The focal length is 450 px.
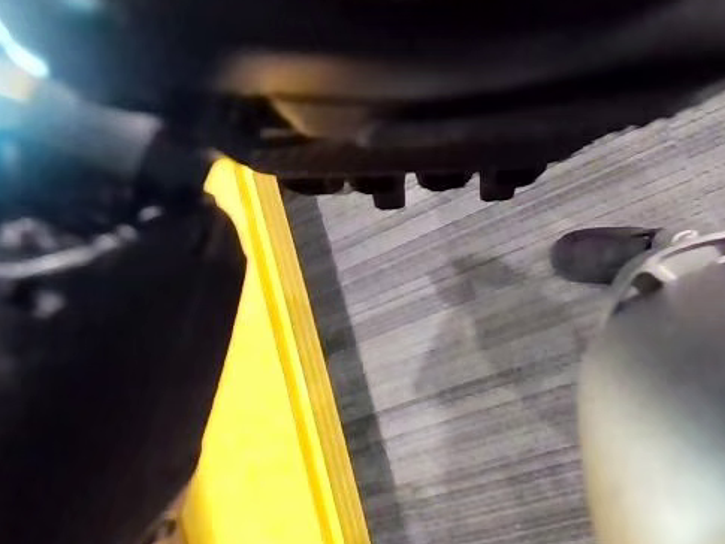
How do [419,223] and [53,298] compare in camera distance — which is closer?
[53,298]

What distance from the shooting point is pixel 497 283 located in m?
0.619

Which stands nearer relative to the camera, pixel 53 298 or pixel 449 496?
pixel 53 298

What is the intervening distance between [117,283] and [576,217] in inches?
24.43

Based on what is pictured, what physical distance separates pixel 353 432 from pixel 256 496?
0.211 metres

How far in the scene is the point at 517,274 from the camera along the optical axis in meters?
0.608

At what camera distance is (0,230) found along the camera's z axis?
0.125 feet

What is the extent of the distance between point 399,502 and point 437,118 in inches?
28.14

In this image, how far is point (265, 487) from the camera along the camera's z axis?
1.690 ft

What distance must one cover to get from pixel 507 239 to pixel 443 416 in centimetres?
26.5

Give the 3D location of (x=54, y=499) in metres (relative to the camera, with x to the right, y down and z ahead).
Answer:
(-0.029, 0.021, 0.042)

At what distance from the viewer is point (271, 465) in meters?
0.514

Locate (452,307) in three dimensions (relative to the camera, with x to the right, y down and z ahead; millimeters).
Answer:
(130, 52, 643)

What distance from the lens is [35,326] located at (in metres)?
0.038

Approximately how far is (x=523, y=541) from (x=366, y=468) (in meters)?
0.233

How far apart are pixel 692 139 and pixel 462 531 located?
586 millimetres

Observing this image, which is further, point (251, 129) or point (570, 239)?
point (570, 239)

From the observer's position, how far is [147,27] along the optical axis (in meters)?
0.039

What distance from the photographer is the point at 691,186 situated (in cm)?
53.3

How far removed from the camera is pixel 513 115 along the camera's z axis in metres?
0.050

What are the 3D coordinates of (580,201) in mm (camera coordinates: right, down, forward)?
(282, -90, 580)

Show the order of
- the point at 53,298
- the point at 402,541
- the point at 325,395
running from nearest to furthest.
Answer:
the point at 53,298 < the point at 325,395 < the point at 402,541

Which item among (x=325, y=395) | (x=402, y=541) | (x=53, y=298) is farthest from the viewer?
(x=402, y=541)
